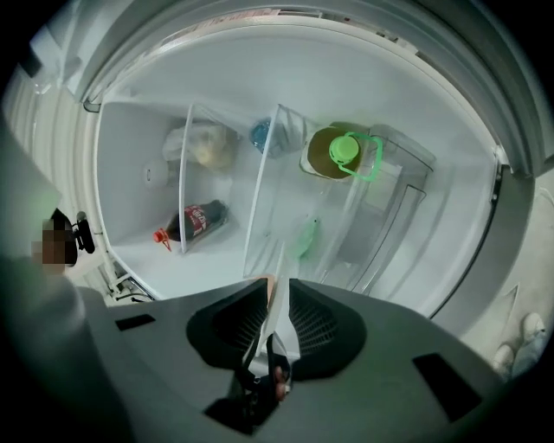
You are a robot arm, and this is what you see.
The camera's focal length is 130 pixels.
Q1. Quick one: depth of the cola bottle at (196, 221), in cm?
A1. 37.8 cm

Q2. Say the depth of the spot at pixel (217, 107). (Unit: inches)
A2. 9.1 in

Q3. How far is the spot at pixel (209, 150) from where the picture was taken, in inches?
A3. 13.5 in

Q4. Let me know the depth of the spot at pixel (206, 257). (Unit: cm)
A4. 36.0 cm

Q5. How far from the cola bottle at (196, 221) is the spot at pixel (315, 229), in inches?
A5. 15.0 in

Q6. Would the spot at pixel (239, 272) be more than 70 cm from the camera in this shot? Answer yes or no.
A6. No

